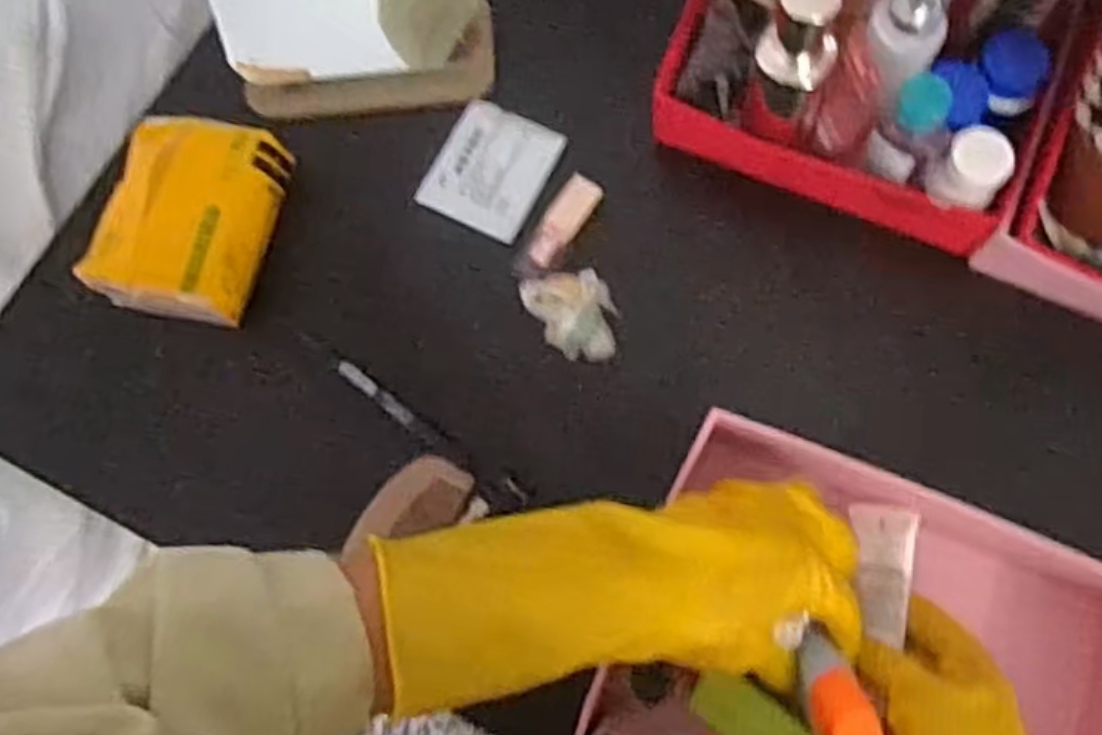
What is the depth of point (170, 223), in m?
0.567
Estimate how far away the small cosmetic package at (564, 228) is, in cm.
60.4
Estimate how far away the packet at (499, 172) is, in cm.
62.8
